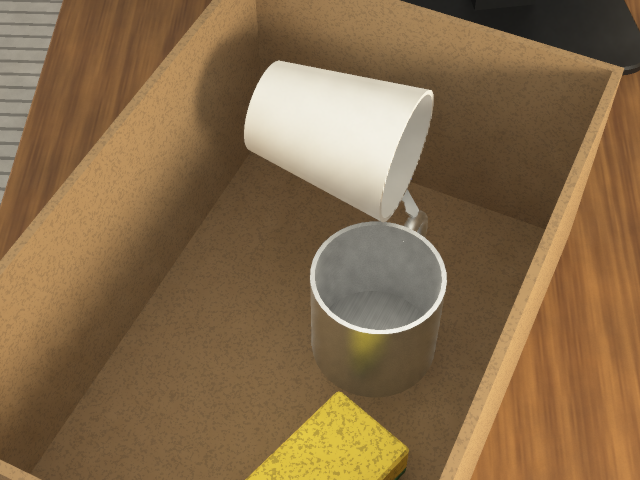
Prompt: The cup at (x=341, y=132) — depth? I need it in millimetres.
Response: 598 millimeters

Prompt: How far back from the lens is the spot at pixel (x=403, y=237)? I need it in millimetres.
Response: 646 millimeters

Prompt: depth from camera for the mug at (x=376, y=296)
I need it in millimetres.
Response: 702 millimeters

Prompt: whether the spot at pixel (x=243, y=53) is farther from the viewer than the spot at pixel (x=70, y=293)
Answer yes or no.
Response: Yes

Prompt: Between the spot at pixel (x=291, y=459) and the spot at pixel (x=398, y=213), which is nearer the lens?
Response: The spot at pixel (x=291, y=459)

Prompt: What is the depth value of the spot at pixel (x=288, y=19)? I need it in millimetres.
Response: 694 millimeters

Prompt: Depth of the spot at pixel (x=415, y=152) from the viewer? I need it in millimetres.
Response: 668 millimeters

